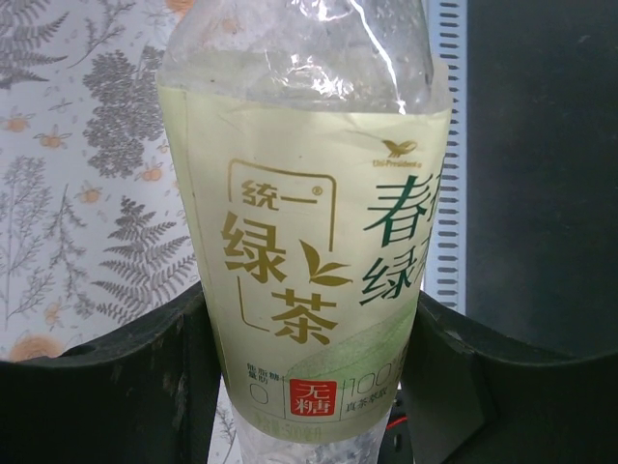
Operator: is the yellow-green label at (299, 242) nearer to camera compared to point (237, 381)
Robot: Yes.
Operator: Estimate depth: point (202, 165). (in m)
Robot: 0.069 m.
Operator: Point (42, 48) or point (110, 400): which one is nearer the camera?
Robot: Point (110, 400).
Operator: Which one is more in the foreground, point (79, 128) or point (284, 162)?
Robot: Point (284, 162).
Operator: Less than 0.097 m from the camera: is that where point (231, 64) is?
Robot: Yes.
